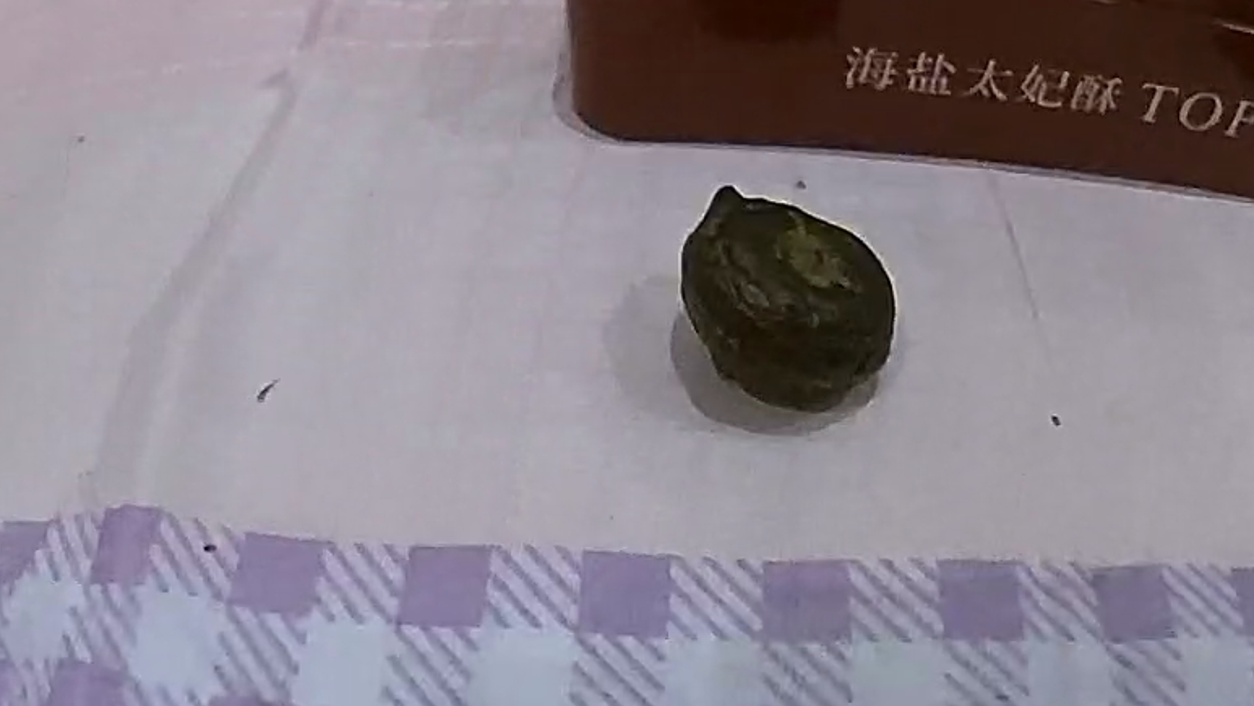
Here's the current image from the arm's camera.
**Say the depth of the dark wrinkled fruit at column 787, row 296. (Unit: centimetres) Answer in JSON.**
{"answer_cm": 13.7}

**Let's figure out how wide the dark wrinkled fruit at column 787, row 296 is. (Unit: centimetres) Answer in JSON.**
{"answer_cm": 3.3}

